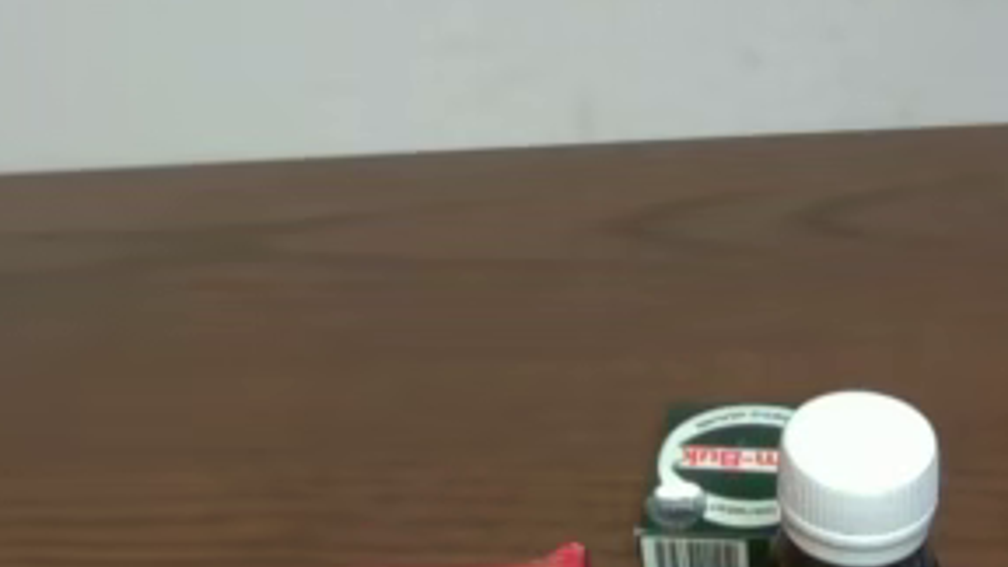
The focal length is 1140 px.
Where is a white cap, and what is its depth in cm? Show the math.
Pixel: (855, 439)
Endpoints: (857, 393), (857, 565)
Apparent size = 565 - 393 = 172 px
Real size ≈ 3.3 cm
Depth = focal length × real size / apparent size = 1140 × 3.3 / 172 = 21.9 cm
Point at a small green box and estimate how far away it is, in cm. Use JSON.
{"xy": [705, 526], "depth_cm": 32.5}
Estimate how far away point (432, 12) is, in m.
0.585
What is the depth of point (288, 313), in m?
0.487
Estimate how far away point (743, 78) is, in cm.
60.0
